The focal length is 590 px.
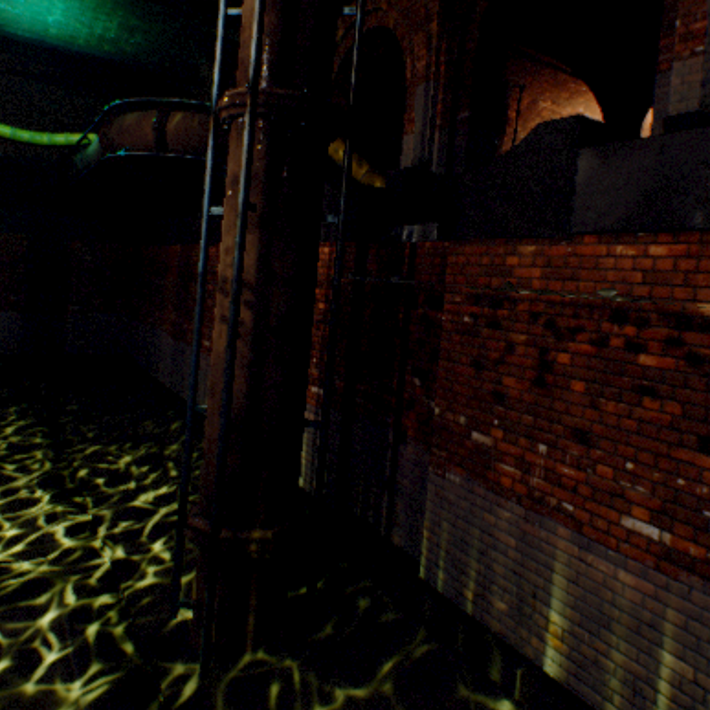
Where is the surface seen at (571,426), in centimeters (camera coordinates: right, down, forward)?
(176, 54, 473)

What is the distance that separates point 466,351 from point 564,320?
1.20 m

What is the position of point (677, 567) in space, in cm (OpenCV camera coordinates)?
(219, 140, 403)

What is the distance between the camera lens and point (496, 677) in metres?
5.23

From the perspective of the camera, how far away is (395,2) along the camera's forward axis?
966 cm

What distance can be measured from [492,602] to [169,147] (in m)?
9.98

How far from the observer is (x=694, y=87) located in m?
5.81

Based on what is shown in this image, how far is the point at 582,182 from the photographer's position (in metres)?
4.50

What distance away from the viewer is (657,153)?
3955mm

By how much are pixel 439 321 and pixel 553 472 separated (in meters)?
2.14

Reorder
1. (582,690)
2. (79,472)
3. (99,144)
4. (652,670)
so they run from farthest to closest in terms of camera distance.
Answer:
(99,144)
(79,472)
(582,690)
(652,670)

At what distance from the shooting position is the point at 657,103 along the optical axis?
20.7ft

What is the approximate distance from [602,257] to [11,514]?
9577 mm

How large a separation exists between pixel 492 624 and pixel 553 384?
7.53 feet

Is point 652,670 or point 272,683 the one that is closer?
point 652,670

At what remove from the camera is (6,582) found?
758cm

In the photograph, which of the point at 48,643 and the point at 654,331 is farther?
the point at 48,643

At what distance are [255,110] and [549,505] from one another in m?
4.34

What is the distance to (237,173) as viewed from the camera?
18.8 ft

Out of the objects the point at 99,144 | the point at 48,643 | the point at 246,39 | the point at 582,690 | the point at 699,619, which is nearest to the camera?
the point at 699,619

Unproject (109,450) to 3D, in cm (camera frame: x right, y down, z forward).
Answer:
(-487, 180, 1227)

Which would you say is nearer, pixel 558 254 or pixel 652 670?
pixel 652 670

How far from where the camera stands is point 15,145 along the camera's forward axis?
749 inches
